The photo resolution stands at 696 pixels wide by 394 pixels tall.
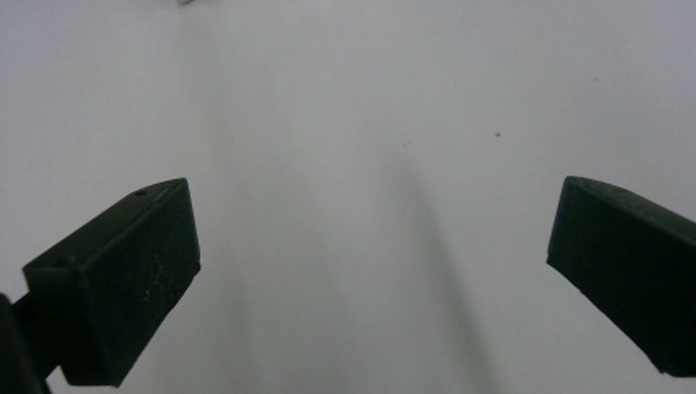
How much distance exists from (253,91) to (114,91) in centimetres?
8.3

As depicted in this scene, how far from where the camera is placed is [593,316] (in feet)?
0.523

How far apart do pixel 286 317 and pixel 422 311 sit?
64mm

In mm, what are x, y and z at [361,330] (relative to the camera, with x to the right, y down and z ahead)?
(7, 63, 167)

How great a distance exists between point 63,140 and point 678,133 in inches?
12.72

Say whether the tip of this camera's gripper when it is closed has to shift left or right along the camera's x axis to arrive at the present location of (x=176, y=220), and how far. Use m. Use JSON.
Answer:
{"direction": "left", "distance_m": 0.047}

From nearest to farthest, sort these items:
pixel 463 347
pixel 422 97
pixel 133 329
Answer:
pixel 133 329
pixel 463 347
pixel 422 97

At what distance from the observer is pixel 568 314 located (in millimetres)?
160

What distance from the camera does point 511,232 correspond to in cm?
17.0

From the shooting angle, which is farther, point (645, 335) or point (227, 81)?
point (227, 81)

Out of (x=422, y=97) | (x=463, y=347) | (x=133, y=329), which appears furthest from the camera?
(x=422, y=97)

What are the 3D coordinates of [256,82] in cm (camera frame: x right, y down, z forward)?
(-5.0, -6.3, 19.7)

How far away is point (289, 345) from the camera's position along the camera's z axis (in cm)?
16.8

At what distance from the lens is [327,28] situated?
20.1 centimetres

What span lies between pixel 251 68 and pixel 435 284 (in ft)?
0.497

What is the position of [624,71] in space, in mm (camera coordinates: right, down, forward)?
(143, -64, 182)

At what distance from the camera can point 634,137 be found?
175mm

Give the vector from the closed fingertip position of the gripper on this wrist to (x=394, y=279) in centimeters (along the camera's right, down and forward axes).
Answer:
(1.4, 3.3, 5.8)

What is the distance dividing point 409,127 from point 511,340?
112 millimetres

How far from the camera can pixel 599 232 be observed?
76 mm

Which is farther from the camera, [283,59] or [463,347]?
[283,59]

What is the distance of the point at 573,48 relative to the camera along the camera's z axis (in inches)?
7.36

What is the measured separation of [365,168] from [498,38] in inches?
4.00

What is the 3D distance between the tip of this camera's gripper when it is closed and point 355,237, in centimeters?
6.5

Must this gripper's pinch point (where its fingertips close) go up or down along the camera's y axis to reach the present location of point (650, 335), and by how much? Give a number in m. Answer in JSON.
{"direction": "down", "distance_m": 0.020}

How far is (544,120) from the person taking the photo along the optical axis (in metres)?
0.180

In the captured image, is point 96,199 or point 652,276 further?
point 96,199
